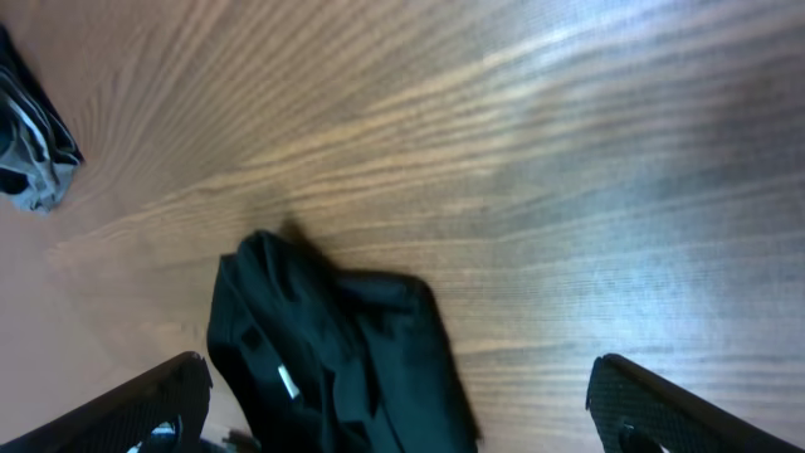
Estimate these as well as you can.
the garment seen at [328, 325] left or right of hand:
Left
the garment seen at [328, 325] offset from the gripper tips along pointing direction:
15.8 cm
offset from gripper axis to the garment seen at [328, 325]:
Left 5.0 cm / down 11.1 cm
